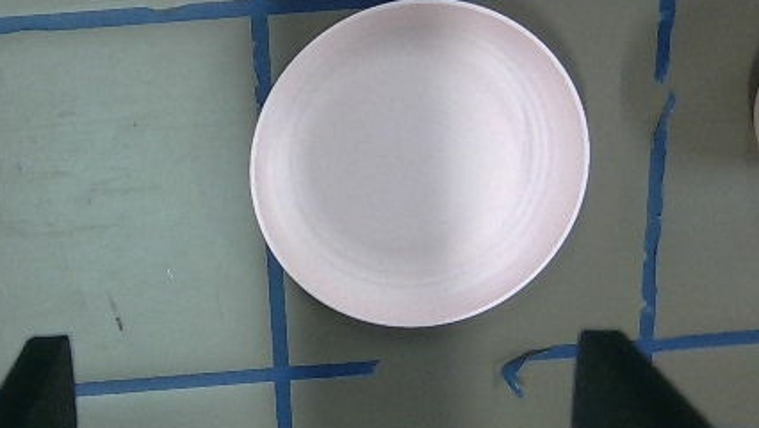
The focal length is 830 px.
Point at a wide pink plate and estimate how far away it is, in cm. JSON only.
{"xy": [419, 147], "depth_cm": 50.2}
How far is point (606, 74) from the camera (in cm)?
49.7
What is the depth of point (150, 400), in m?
0.547
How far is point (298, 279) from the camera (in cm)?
49.7
